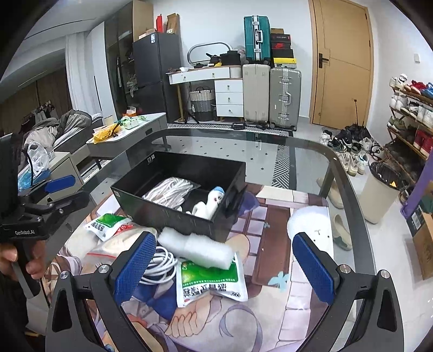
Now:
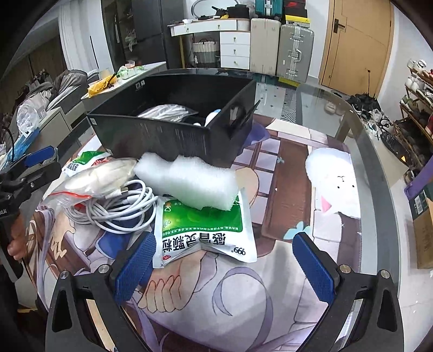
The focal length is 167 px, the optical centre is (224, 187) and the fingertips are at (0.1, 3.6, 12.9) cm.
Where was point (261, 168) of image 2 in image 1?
[251, 233]
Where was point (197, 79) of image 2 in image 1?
[200, 160]
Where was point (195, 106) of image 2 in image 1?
[199, 181]
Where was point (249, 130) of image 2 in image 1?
[242, 201]
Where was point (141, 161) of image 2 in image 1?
[162, 233]
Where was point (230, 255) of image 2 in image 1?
[229, 297]
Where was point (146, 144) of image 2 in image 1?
[166, 220]
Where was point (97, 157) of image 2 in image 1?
[121, 222]
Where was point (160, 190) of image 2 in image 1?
[179, 255]
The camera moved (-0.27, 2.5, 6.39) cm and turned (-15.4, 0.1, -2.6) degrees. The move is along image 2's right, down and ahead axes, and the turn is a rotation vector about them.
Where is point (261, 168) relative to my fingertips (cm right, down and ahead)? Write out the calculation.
Same point in image 1: (251, 233)
Lens distortion: too large to triangulate
Depth ~ 17.8 cm
Right of the camera = (x - centre x) * depth / focal length = (261 - 224) * 17.8 / 167 = 3.9 cm
Down from the camera = (y - centre y) * depth / focal length = (168 - 187) * 17.8 / 167 = -2.0 cm
From the fingertips = (right, down, depth) - fingertips = (3.9, -2.0, 17.8) - (0.1, 3.6, 12.9) = (3.8, -5.6, 4.9) cm
Between the fingers? no
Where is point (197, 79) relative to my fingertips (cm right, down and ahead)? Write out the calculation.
Same point in image 1: (200, 160)
Lens distortion: too large to triangulate
Depth ~ 18.3 cm
Right of the camera ~ -3.5 cm
Down from the camera ~ -14.2 cm
From the fingertips = (right, down, depth) - fingertips = (-3.5, -14.2, 18.3) - (0.1, 3.6, 12.9) = (-3.6, -17.8, 5.4) cm
Between the fingers? no
